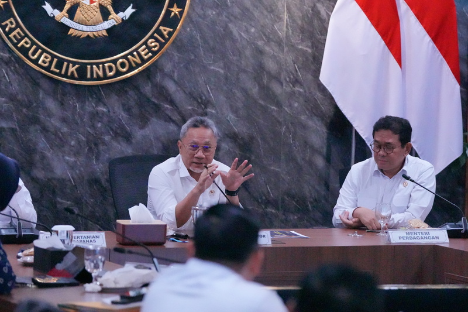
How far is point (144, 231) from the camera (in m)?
9.707
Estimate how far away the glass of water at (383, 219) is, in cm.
1022.9
